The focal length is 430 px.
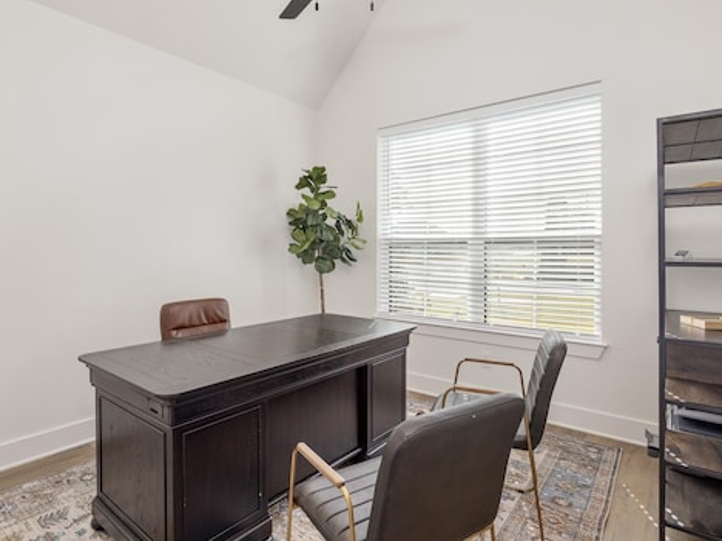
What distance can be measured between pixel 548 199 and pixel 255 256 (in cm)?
263

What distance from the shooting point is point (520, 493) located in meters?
2.44

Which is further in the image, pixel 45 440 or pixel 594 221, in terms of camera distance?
pixel 594 221

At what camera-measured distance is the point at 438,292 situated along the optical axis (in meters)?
4.01

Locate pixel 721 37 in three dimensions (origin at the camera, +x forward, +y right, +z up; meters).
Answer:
(2.66, 2.16, 1.41)

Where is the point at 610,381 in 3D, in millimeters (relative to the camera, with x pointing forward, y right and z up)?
(3158, 1738, -772)

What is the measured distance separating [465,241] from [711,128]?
1917 mm

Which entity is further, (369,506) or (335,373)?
(335,373)

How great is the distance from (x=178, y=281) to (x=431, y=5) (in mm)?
3277

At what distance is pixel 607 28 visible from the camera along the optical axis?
9.85 ft

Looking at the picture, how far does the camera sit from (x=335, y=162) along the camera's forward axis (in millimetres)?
4548

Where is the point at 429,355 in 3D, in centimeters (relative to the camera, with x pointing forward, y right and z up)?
(397, 61, -76)

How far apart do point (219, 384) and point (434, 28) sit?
140 inches

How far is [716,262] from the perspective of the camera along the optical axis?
6.52 feet

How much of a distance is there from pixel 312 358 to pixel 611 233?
2.34 metres

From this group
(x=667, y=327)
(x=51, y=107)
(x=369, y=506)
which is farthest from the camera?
(x=51, y=107)

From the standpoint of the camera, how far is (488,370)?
3.65 m

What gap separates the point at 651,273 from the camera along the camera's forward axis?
2.97 m

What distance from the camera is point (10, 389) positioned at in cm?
255

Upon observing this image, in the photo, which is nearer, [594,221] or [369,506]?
[369,506]

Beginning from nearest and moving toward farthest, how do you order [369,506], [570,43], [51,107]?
[369,506] → [51,107] → [570,43]

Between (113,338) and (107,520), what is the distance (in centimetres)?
151

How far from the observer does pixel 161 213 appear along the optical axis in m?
3.32
